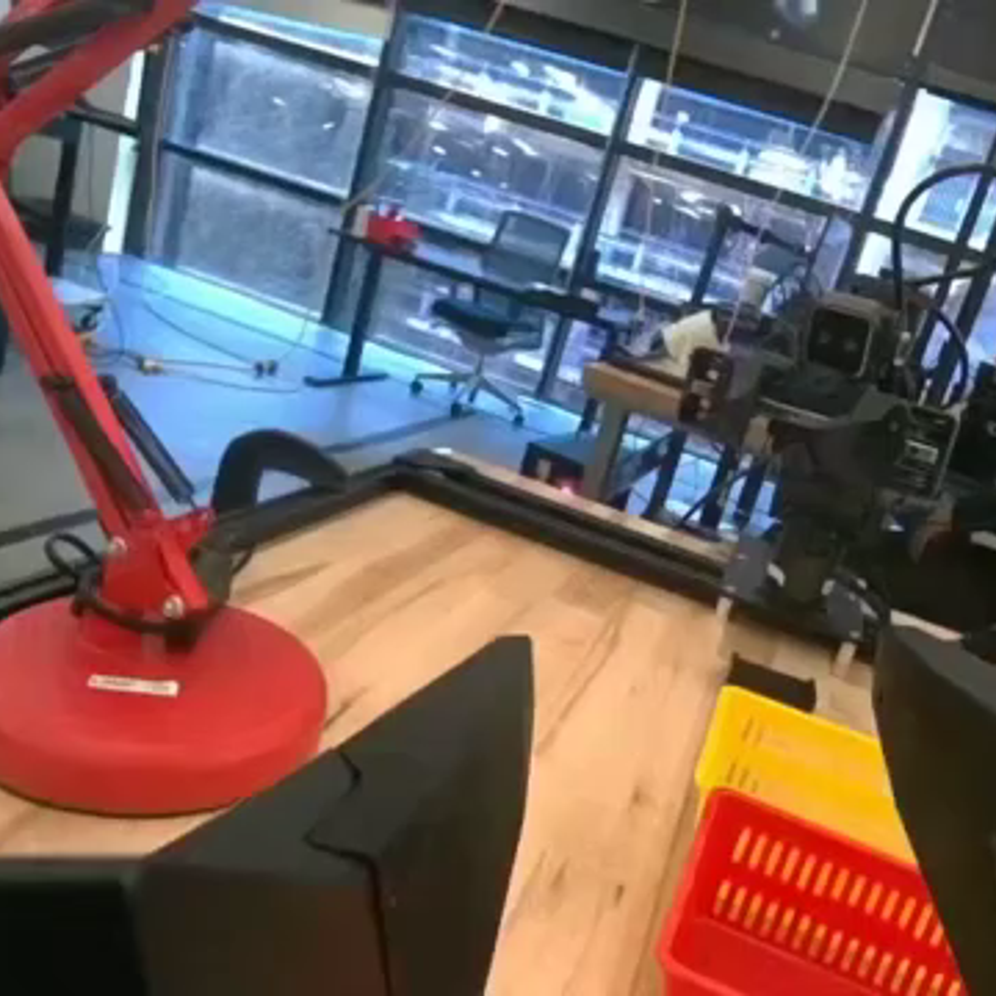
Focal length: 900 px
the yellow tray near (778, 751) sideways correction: right 6.6 cm
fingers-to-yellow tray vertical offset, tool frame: down 22.9 cm
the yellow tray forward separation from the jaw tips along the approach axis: 30.6 cm
